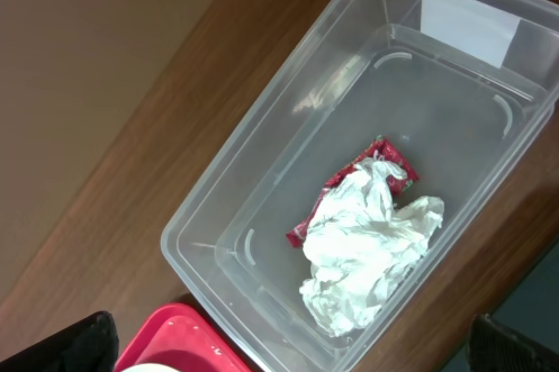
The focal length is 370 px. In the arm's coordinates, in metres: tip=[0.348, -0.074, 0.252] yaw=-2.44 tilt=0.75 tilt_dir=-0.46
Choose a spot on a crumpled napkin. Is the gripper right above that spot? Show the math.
Crumpled napkin: at (368, 248)
Where the gripper would land: (388, 303)
Error right in the image ≈ -0.014 m
Error up in the image ≈ 0.044 m
Image right, in the arm's axes = (cos(yaw), sin(yaw)) = (cos(-2.44), sin(-2.44)) = (-0.764, -0.645)
Image up, in the arm's axes = (-sin(yaw), cos(yaw)) = (0.645, -0.764)
Move = error right × image right + error up × image up = -0.014 × (-0.764, -0.645) + 0.044 × (0.645, -0.764) = (0.039, -0.025) m
Goal = tip + move = (0.348, -0.074) + (0.039, -0.025) = (0.387, -0.099) m
Distance to move = √(0.039² + (-0.025)²) = 0.046 m
Lined up (within 0.02 m)? 0.046 ≥ 0.02, so no
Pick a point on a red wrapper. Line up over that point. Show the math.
Red wrapper: at (404, 174)
Where the gripper would land: (388, 303)
Error right in the image ≈ 0.018 m
Error up in the image ≈ 0.114 m
Image right, in the arm's axes = (cos(yaw), sin(yaw)) = (cos(-2.44), sin(-2.44)) = (-0.764, -0.645)
Image up, in the arm's axes = (-sin(yaw), cos(yaw)) = (0.645, -0.764)
Move = error right × image right + error up × image up = 0.018 × (-0.764, -0.645) + 0.114 × (0.645, -0.764) = (0.060, -0.099) m
Goal = tip + move = (0.348, -0.074) + (0.060, -0.099) = (0.408, -0.173) m
Distance to move = √(0.060² + (-0.099)²) = 0.116 m
Lined up before moving (within 0.02 m)? 0.116 ≥ 0.02, so no
